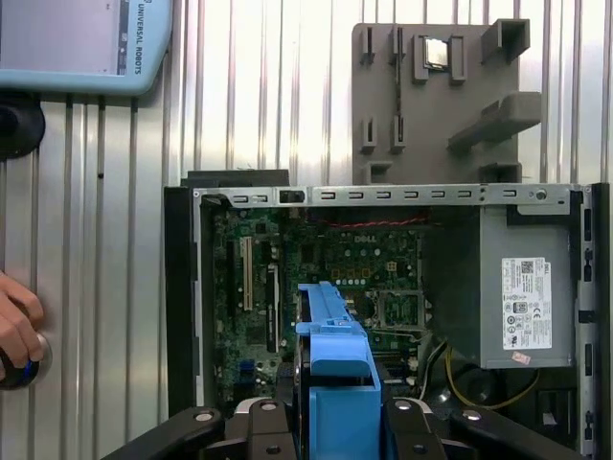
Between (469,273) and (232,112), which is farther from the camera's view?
(232,112)

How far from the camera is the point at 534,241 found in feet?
1.050

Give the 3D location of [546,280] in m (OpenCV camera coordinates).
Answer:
(0.206, 0.039, 0.320)

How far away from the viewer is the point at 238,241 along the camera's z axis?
1.488ft

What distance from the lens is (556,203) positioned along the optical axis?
30.7 cm

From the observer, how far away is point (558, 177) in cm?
48.4

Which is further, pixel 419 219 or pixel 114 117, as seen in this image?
pixel 114 117

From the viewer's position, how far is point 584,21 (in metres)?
0.485

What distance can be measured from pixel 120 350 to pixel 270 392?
0.640 ft

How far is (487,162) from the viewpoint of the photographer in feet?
1.553

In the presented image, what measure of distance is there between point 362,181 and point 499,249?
0.586 feet

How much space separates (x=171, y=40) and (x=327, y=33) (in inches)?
7.66

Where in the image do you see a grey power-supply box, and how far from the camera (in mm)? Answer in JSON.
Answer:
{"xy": [523, 288], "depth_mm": 320}

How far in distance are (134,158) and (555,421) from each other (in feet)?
1.714

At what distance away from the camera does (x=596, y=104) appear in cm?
48.5

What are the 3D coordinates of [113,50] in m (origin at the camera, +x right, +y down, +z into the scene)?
(-0.222, -0.214, 0.438)

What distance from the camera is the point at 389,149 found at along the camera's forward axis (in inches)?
18.49

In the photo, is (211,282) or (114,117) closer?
(211,282)
